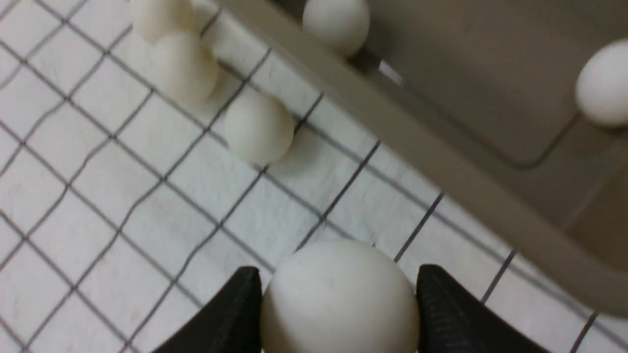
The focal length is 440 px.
The camera is separated from the point at (521, 217) by 6.3 in.
The point at (341, 188) and the point at (319, 187) sit about 0.5 in from each other.
From where the picture was taken, the point at (319, 187) is about 10.4 in away.
The point at (391, 229) sits 9.9 in from the camera.
Between the point at (283, 278) and the point at (551, 144), the lens is nearest to the point at (283, 278).
